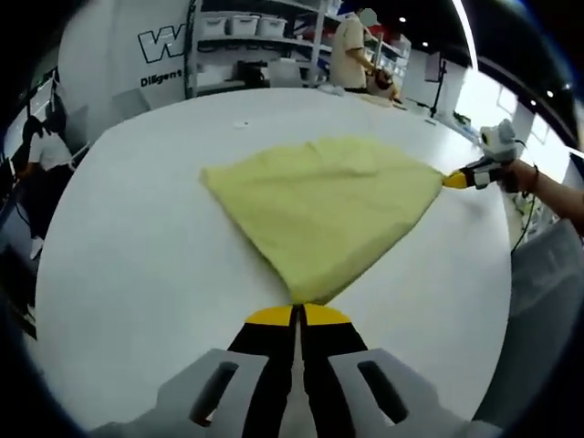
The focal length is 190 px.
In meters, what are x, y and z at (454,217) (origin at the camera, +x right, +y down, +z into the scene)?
(0.247, -0.002, 0.227)

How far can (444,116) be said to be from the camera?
2330 mm

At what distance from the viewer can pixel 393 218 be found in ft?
0.646

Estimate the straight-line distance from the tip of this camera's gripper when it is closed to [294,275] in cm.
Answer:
1.7

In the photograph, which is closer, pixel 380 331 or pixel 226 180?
pixel 380 331

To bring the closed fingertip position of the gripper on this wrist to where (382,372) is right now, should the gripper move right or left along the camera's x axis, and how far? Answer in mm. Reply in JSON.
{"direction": "right", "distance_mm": 32}

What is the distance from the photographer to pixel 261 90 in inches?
31.59

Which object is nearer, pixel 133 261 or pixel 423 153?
pixel 133 261

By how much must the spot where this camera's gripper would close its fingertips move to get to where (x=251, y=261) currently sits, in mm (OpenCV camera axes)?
(-34, -16, 26)

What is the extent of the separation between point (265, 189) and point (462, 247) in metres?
0.263

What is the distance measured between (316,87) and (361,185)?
2.637 m

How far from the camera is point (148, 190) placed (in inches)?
7.91

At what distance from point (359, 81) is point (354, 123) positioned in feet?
3.654

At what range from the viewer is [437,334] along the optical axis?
0.110 m

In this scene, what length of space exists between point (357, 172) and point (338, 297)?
0.178 m

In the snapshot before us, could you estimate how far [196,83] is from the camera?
4.311 feet

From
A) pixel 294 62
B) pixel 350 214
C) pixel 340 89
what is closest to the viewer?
pixel 350 214

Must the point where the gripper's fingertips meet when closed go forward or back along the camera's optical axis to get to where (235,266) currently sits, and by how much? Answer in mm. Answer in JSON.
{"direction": "forward", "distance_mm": 21}

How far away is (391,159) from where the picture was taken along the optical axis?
0.314 m

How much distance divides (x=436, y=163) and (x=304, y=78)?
8.092ft

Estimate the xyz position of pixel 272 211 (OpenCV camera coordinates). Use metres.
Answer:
(-0.023, -0.007, 0.182)

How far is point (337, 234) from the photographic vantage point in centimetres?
17.1

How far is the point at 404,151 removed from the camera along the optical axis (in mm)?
388

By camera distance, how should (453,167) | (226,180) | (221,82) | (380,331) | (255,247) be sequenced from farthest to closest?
(221,82)
(453,167)
(226,180)
(255,247)
(380,331)

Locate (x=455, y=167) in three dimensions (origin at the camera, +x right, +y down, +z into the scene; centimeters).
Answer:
(46.2, -15.0, 40.5)

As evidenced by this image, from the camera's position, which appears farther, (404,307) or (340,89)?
(340,89)

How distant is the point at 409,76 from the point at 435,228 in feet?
16.444
